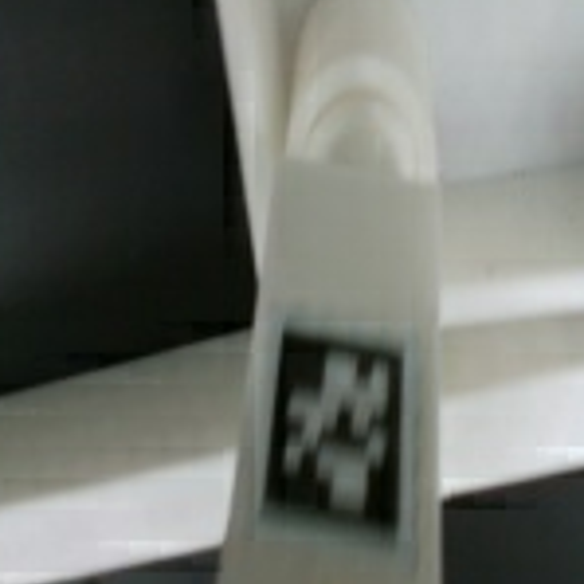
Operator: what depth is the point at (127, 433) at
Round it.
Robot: Somewhere near 7in.
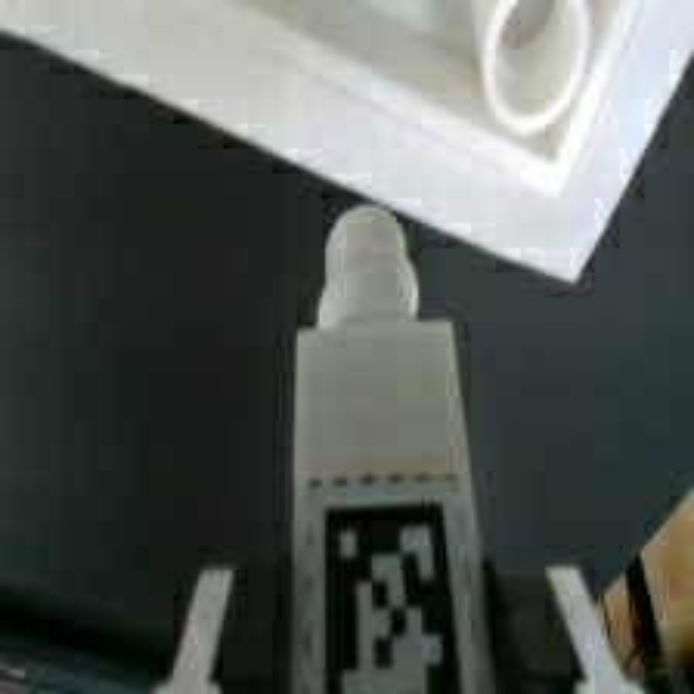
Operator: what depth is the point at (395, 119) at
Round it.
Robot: Somewhere near 6in.
